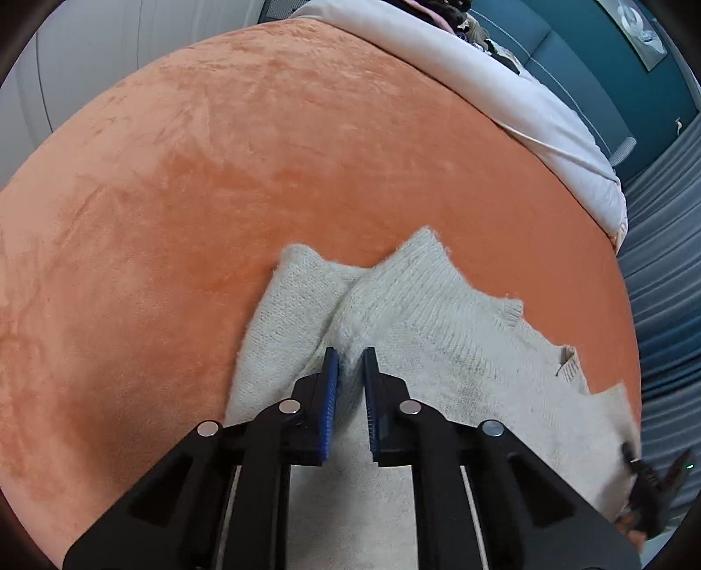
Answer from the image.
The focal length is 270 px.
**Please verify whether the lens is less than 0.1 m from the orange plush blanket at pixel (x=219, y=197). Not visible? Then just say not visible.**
No

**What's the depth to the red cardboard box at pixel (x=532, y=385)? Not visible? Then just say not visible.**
not visible

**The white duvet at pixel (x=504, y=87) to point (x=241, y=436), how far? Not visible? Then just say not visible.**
0.889 m

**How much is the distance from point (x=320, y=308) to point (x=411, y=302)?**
0.062 m

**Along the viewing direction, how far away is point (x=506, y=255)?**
0.282 m

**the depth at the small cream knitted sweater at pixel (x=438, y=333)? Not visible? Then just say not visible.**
0.179 m

